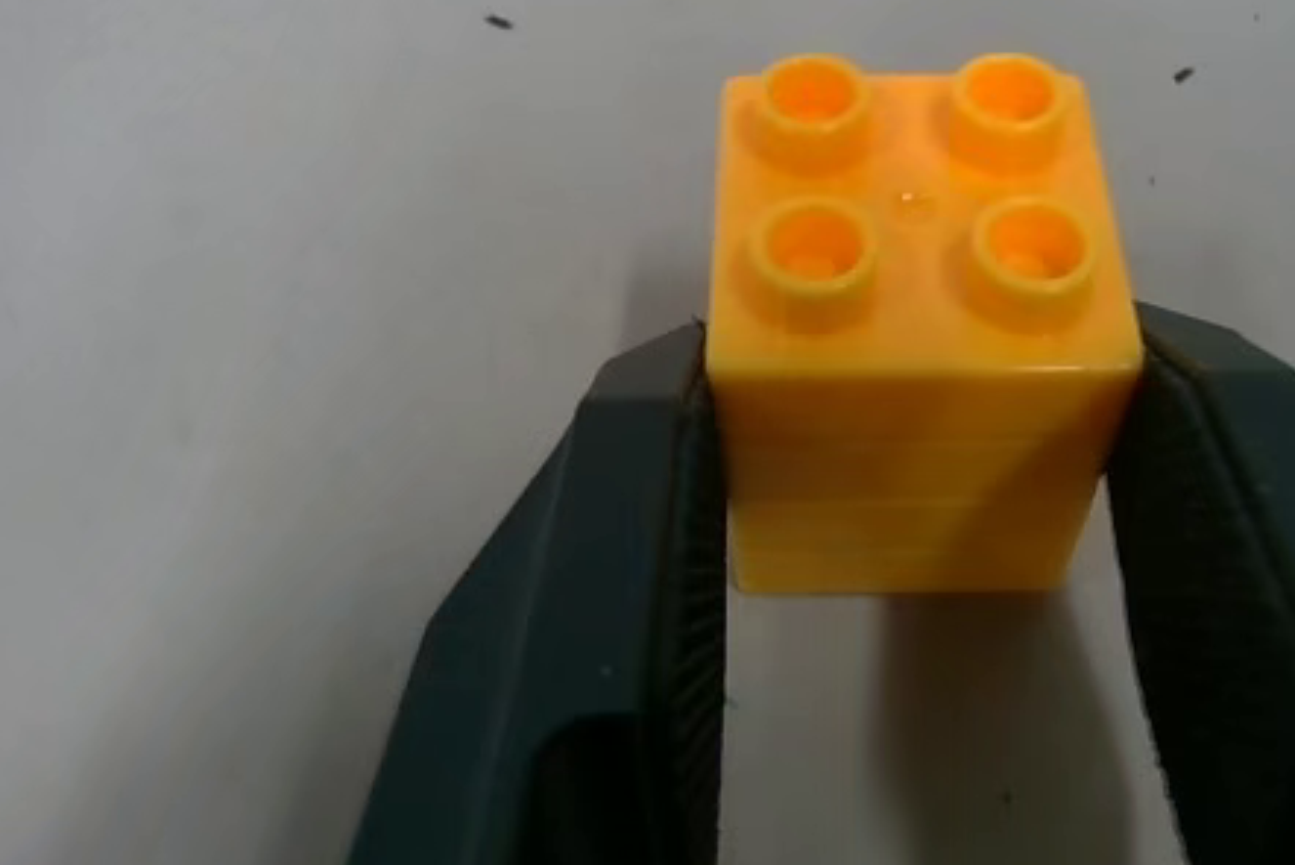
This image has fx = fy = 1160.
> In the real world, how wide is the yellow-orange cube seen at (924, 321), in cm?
Approximately 3.1 cm.
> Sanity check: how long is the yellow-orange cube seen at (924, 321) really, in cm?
Roughly 4.5 cm.
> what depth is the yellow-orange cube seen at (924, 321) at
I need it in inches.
3.4 in from the camera.
